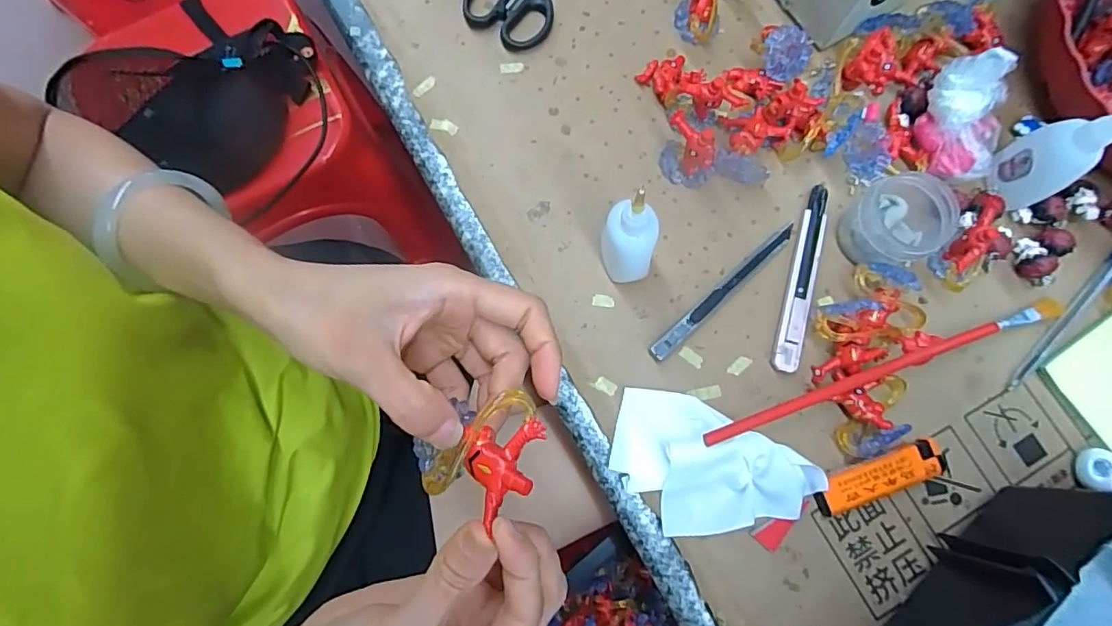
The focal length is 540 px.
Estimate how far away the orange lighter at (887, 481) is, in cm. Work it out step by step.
Edge pixels: (815, 501), (941, 452)
True size parallel to the image plane ≈ 8.3 cm
Size in pixels = sqrt((941 - 815)^2 + (501 - 452)^2) = 135 px
Depth = focal length * true size / size in pixels = 540 * 8.3 / 135 = 33.2 cm
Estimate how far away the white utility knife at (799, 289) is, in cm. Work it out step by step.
Edge pixels: (823, 183), (783, 373)
True size parallel to the image plane ≈ 12.9 cm
Size in pixels = sqrt((823 - 783)^2 + (373 - 183)^2) = 194 px
Depth = focal length * true size / size in pixels = 540 * 12.9 / 194 = 35.9 cm
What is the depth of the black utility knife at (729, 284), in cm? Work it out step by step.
Edge pixels: (653, 359), (793, 222)
True size parallel to the image plane ≈ 12.9 cm
Size in pixels = sqrt((793 - 653)^2 + (359 - 222)^2) = 196 px
Depth = focal length * true size / size in pixels = 540 * 12.9 / 196 = 35.5 cm
